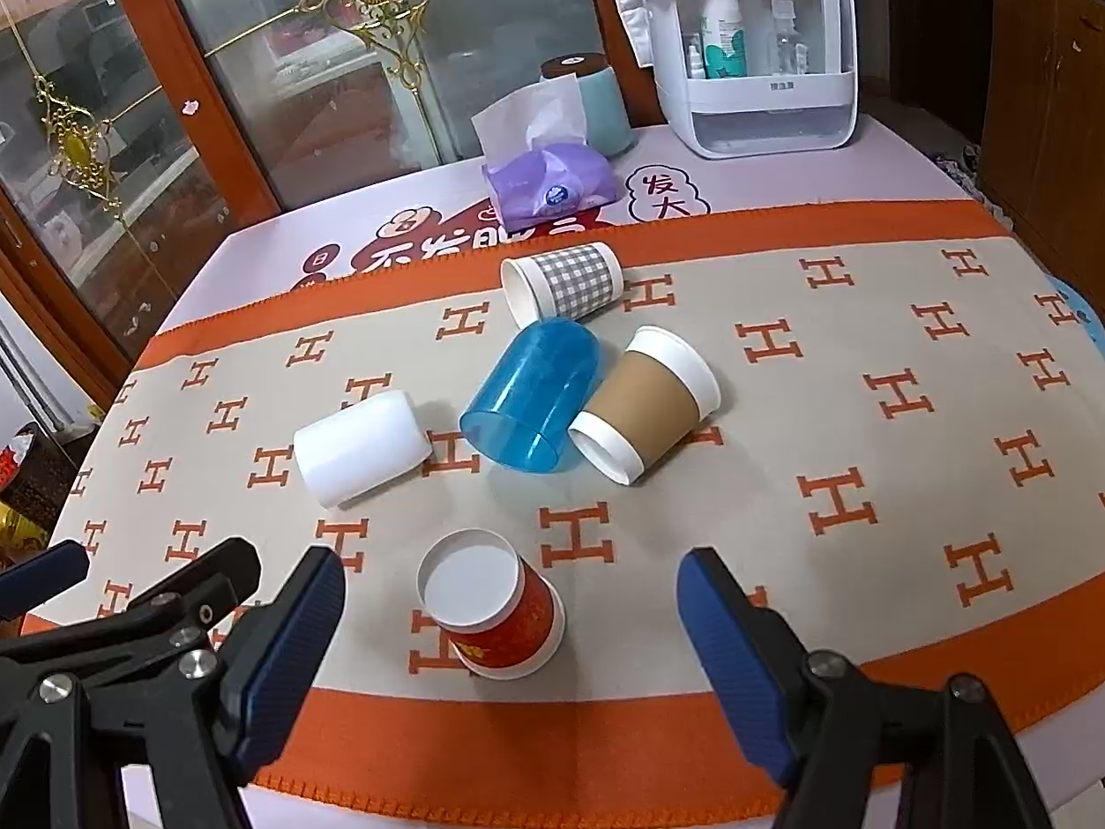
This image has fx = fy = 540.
Real-world size, the brown sleeved cup located at (658, 393) vs the purple tissue pack located at (550, 182): the larger one is the purple tissue pack.
The horizontal direction the orange-and-beige cloth located at (922, 465) must move in the image to reach the red paper cup located at (501, 616) is left.
In this photo, the way the purple tissue pack located at (550, 182) must go, left or right, to reach the orange-and-beige cloth located at (922, 465) is right.
toward the purple tissue pack located at (550, 182), the camera-relative depth direction for the brown sleeved cup located at (658, 393): farther
The side of the image the white organiser box located at (765, 110) must move toward to reach the red paper cup located at (501, 616) is the left.
Horizontal move in the image needed to bring the orange-and-beige cloth located at (922, 465) to the brown sleeved cup located at (658, 393): left.
the on-screen vertical direction for getting the red paper cup located at (501, 616) to the orange-and-beige cloth located at (922, 465) is up
